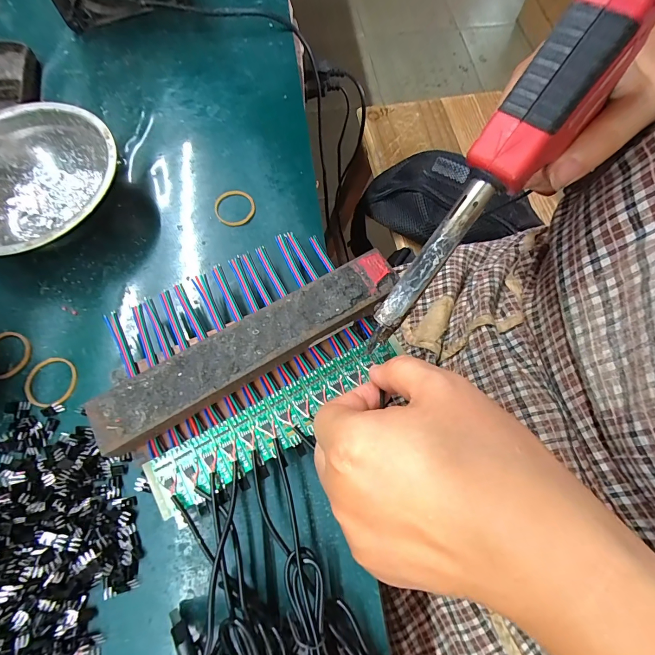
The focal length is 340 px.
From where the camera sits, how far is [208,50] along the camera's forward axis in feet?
1.105

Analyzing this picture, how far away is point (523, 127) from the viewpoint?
0.473 ft

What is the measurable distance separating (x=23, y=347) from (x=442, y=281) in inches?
13.62

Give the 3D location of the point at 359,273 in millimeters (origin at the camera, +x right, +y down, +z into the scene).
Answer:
(20, -34, 214)

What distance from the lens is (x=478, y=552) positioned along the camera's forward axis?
0.117 m

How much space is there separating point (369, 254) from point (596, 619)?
0.185m

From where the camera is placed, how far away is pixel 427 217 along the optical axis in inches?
18.31

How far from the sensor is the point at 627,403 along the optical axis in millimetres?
158

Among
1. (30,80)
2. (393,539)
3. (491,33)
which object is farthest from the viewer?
(491,33)

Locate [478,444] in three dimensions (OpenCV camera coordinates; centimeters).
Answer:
(5.5, 4.3, 12.5)

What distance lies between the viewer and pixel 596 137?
175 millimetres

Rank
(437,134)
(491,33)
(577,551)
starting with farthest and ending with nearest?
(491,33)
(437,134)
(577,551)

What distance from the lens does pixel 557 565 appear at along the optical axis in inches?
4.23

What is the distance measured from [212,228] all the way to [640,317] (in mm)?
266

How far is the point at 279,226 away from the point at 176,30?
25.8 cm

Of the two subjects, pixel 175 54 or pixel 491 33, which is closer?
pixel 175 54

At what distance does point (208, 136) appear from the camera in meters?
0.303

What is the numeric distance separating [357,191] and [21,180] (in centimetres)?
61.0

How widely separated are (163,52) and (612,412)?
466 mm

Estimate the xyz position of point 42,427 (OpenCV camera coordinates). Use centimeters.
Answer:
(-17.7, 6.2, 21.4)

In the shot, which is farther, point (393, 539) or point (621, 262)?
point (621, 262)

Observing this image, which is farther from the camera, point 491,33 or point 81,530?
point 491,33

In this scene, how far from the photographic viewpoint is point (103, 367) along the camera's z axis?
8.92 inches
